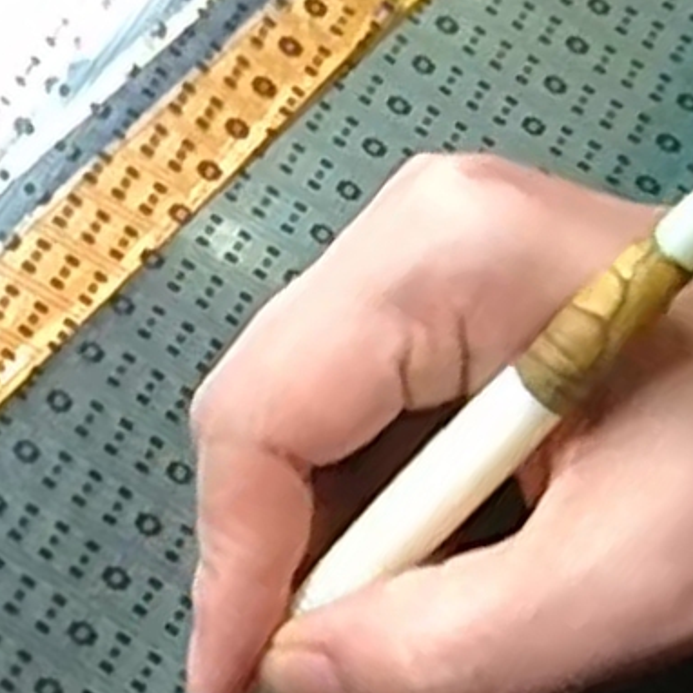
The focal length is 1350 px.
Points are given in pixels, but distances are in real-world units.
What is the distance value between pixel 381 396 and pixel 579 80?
107mm

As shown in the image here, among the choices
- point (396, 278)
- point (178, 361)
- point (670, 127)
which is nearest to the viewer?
point (396, 278)

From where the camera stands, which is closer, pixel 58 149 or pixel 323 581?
pixel 323 581

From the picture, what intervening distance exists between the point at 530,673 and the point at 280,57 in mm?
131

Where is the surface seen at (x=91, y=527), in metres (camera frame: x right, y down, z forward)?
(-0.043, 0.030, 0.226)

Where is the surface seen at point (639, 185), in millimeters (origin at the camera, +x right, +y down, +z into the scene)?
(55, -31, 260)

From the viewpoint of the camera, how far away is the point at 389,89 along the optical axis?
0.845 feet

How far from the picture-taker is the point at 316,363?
0.602 feet

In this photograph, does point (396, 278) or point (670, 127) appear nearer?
point (396, 278)

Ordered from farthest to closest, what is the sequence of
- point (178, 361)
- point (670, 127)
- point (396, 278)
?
point (670, 127)
point (178, 361)
point (396, 278)

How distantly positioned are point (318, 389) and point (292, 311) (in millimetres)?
12

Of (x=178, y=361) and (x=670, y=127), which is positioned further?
(x=670, y=127)

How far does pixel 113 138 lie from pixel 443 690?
0.400ft

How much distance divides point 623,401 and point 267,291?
8.0 cm

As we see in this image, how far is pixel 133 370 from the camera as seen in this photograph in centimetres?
23.5

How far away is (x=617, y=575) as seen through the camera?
17.5 centimetres

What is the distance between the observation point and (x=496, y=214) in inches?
7.14

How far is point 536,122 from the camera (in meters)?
0.261

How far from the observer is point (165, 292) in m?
0.240

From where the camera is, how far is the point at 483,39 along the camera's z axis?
26.4 centimetres

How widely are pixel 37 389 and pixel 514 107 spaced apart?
0.105 metres

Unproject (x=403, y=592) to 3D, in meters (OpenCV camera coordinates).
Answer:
(0.007, 0.032, 0.182)

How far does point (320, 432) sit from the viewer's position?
0.608 feet
